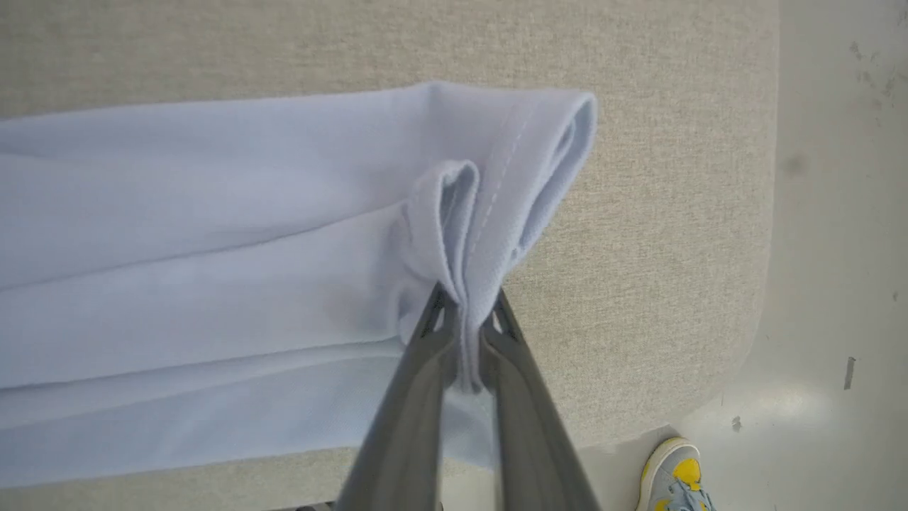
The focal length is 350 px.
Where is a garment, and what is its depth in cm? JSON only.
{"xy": [212, 248], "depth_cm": 11.9}
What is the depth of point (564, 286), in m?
0.163
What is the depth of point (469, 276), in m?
0.095
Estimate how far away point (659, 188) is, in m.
0.168
